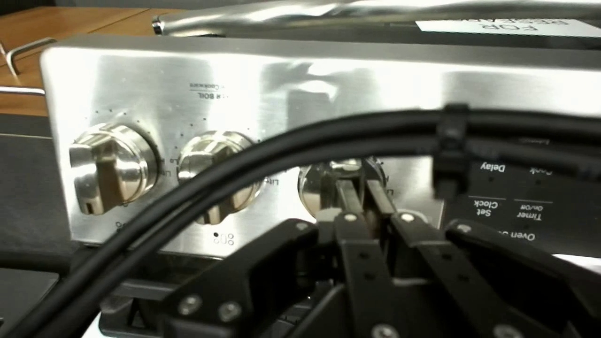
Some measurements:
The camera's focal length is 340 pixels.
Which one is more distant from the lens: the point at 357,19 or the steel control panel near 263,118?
the point at 357,19
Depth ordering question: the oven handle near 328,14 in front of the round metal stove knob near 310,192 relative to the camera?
no
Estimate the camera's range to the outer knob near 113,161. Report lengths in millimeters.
199 millimeters
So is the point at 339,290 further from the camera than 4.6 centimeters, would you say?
yes
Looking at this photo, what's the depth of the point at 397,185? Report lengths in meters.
0.204 meters
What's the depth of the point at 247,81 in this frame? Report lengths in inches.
7.6 inches
